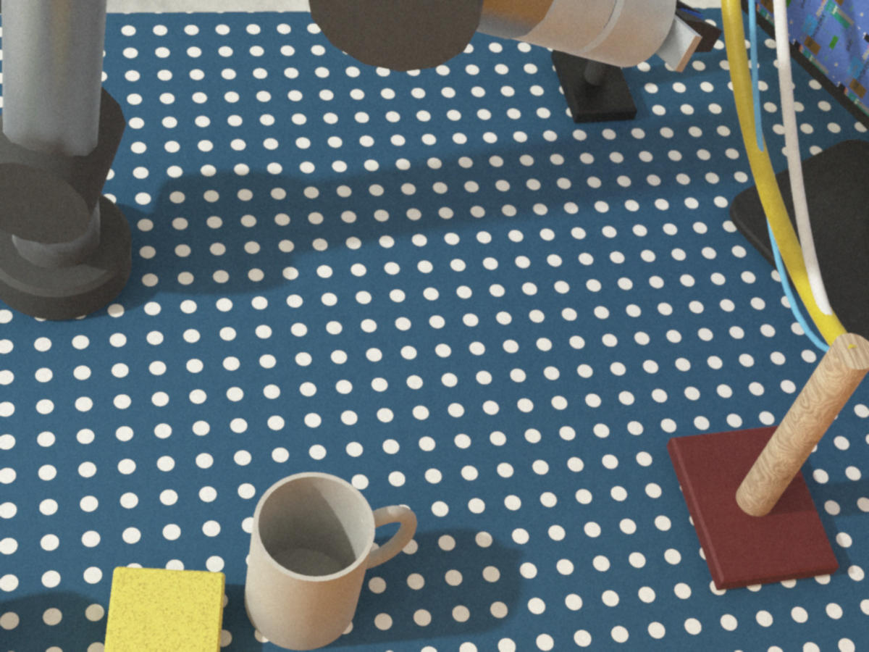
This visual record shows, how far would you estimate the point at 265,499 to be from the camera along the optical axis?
88.3 centimetres

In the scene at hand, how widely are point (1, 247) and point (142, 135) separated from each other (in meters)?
0.173

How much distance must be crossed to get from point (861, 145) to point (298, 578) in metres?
0.672

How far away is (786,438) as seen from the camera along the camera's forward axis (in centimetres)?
95.6

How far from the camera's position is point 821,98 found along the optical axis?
1.306m

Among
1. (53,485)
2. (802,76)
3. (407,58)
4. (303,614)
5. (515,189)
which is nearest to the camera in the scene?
(407,58)

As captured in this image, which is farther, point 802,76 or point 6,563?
point 802,76

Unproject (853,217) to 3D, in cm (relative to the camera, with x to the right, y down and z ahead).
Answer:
(34.2, -8.8, 121.4)

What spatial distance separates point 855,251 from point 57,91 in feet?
2.113

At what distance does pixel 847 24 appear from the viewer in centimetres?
112.1

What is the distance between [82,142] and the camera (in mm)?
943

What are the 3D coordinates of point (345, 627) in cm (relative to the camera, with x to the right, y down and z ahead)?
(-5.7, 19.1, 94.3)

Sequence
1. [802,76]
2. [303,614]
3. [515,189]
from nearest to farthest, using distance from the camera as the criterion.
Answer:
[303,614] < [515,189] < [802,76]

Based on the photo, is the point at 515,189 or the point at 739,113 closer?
the point at 739,113

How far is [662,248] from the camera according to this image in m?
1.177

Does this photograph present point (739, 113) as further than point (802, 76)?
No

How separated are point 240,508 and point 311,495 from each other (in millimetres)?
91

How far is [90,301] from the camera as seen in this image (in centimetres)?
104.3

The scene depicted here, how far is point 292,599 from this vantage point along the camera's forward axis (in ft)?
2.883

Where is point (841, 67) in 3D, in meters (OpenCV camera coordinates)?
(0.313, -0.198, 1.144)

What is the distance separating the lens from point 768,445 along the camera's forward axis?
3.217 feet

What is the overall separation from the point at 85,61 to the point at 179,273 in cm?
24.0

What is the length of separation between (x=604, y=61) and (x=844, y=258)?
484mm
